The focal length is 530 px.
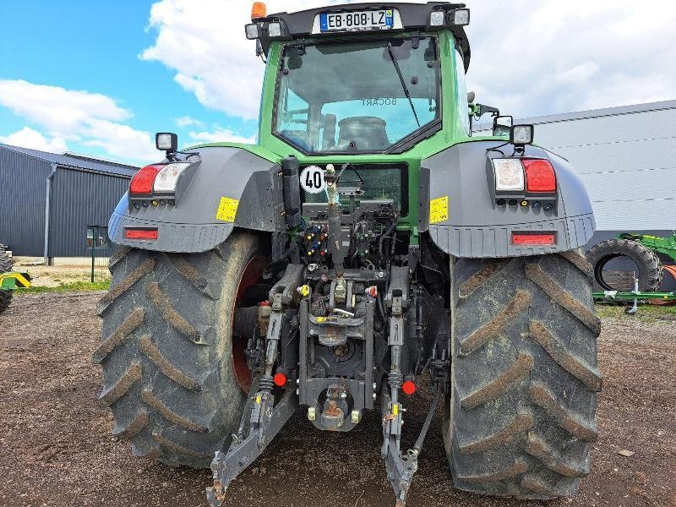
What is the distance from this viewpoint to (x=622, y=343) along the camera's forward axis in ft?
24.4

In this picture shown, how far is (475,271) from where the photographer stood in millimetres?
2314

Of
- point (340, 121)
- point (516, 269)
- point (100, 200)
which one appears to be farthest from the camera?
point (100, 200)

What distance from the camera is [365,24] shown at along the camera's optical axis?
11.2 ft

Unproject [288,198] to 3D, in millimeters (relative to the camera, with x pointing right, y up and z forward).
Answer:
(-290, 325, 3111)

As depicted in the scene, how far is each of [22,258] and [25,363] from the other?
2297 cm

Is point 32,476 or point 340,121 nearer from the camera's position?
point 32,476

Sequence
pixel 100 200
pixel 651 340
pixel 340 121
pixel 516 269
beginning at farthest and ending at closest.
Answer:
pixel 100 200 > pixel 651 340 > pixel 340 121 > pixel 516 269

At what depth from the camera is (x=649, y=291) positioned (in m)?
11.5

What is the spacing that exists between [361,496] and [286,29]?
2.90 meters

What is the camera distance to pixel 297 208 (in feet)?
10.3

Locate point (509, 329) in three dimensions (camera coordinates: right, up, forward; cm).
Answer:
(73, -32, 223)

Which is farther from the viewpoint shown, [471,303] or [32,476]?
[32,476]

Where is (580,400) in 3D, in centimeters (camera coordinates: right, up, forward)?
(102, -62, 222)

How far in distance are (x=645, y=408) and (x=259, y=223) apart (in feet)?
11.9

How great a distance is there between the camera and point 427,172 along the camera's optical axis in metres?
2.64

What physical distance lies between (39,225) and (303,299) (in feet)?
84.3

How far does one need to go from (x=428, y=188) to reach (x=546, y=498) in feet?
5.07

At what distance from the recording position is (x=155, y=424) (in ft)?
8.23

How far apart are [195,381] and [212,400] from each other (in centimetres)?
14

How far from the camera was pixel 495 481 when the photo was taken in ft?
7.63

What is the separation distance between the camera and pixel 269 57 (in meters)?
3.68

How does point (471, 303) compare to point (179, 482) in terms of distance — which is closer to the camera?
point (471, 303)
